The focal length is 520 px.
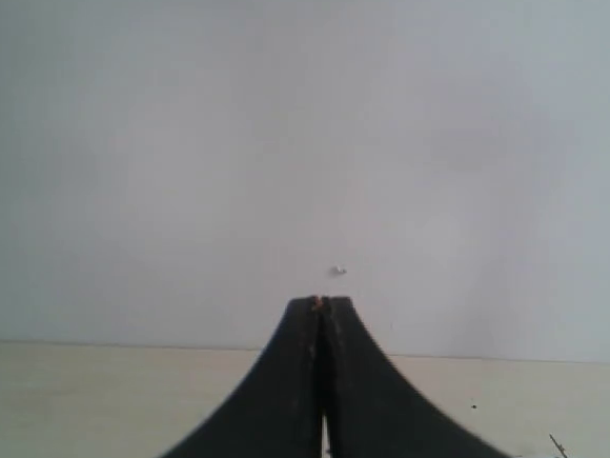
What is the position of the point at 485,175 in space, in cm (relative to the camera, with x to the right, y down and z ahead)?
(23.5, -7.0, 66.9)

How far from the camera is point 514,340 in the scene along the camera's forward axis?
77.8 cm

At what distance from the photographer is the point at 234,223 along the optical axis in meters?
0.659

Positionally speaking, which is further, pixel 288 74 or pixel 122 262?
pixel 122 262

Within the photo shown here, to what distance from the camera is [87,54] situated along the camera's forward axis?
0.568 metres

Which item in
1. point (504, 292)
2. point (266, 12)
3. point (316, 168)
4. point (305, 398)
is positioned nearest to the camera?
point (305, 398)

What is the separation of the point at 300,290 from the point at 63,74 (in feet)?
1.270

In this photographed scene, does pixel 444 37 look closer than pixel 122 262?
Yes

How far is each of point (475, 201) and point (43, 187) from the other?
1.768ft

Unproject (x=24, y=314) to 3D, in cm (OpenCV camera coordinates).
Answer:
(-35.5, 10.7, 67.5)

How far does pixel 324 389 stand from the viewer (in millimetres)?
102

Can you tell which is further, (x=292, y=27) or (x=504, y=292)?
(x=504, y=292)

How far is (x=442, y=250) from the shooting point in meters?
0.705

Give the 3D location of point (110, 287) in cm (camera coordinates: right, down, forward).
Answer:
(-24.8, 7.5, 67.4)

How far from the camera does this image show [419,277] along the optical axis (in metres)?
0.717

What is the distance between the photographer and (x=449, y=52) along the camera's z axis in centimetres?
60.4

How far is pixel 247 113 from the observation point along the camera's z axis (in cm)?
60.9

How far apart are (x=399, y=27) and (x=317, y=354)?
1.852 ft

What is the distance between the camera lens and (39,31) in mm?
555

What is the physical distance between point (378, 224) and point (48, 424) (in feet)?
1.426

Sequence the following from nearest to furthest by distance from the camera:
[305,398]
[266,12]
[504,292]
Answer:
[305,398]
[266,12]
[504,292]

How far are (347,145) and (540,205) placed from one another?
28.0 centimetres

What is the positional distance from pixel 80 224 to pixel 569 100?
62.5cm
